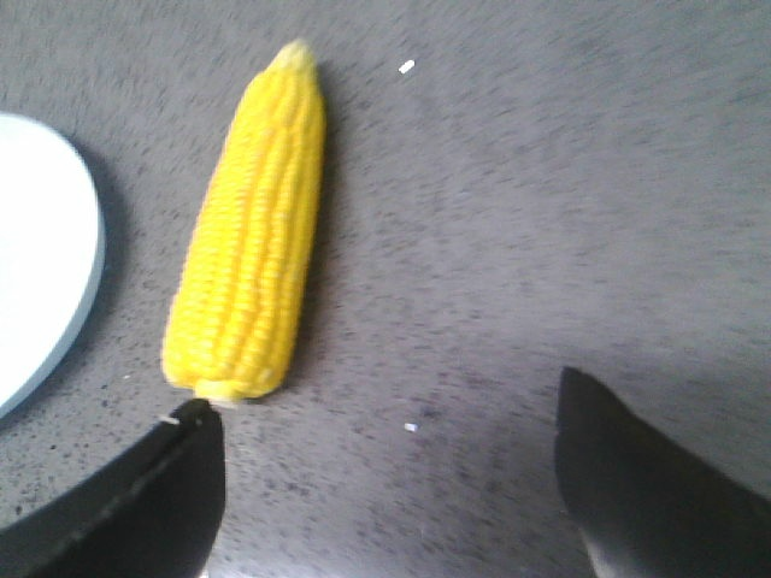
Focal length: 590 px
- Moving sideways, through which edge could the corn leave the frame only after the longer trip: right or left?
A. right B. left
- A. right
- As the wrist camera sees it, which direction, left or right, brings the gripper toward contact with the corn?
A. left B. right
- A. left
